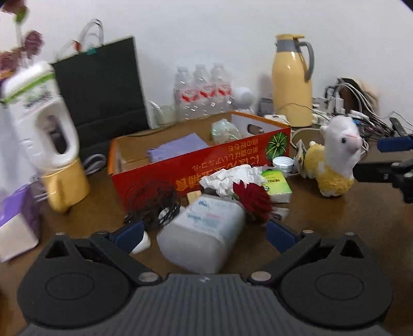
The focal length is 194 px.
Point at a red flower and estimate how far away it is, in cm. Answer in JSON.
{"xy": [252, 199], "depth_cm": 21.5}
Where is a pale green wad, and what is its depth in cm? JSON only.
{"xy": [224, 129], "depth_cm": 45.7}
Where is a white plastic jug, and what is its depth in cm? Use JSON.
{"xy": [204, 233], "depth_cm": 16.9}
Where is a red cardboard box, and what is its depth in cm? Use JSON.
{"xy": [201, 165], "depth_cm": 29.1}
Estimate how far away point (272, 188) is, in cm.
25.9
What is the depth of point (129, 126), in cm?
47.1
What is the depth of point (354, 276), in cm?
4.6
